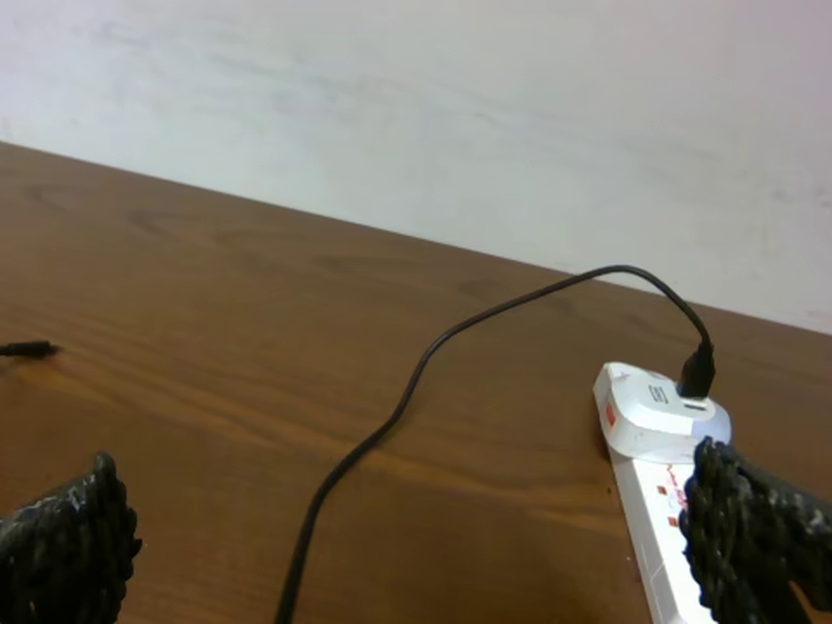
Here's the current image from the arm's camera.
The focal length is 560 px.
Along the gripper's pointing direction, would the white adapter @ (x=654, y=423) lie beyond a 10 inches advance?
No

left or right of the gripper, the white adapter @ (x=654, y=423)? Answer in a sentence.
Relative to the end effector, the white adapter @ (x=654, y=423) falls on the right.

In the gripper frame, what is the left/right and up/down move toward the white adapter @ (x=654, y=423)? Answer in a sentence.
In gripper coordinates, pointing the fingers straight at the white adapter @ (x=654, y=423) calls for a shift of 5.7 inches to the right and 4.7 inches down.

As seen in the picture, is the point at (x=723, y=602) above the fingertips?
No.

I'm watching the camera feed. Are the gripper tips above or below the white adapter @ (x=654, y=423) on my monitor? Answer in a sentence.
The gripper tips appear below the white adapter @ (x=654, y=423) in the picture.

